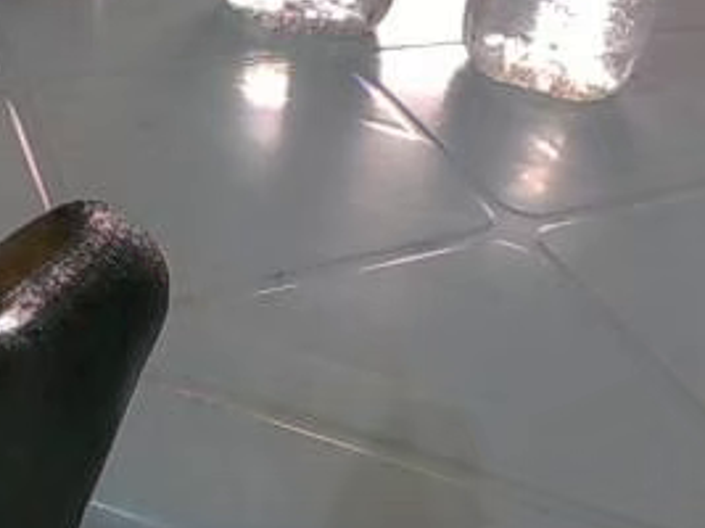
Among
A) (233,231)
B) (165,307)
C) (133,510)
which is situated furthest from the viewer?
(233,231)

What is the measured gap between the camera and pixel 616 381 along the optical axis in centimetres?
21.3

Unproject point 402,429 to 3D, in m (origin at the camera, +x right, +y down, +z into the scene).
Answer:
(0.009, 0.029, 0.191)

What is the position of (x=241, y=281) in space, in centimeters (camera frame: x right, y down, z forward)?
(-2.3, 0.4, 22.2)

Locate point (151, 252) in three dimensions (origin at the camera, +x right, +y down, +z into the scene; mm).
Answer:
(-20, -1, 105)

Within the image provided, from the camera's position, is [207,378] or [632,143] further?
[632,143]

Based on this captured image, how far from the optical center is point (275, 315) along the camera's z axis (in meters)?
0.213

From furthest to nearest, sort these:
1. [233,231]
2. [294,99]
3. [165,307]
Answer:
[294,99] → [233,231] → [165,307]

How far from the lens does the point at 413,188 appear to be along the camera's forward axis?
273 millimetres

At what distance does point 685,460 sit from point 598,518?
2.6 centimetres

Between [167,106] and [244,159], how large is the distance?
0.113ft

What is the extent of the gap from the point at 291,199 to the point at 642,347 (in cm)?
8.9

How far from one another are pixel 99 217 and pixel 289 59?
0.803ft

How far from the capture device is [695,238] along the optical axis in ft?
0.905

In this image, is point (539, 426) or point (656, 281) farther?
point (656, 281)

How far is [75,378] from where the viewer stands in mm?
82

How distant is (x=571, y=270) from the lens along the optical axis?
0.249 m

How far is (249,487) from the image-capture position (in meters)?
0.173

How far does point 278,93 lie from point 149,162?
65 millimetres

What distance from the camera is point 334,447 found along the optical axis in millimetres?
184

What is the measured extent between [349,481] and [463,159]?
0.137 metres

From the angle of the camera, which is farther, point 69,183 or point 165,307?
point 69,183

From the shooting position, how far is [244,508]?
0.170 metres
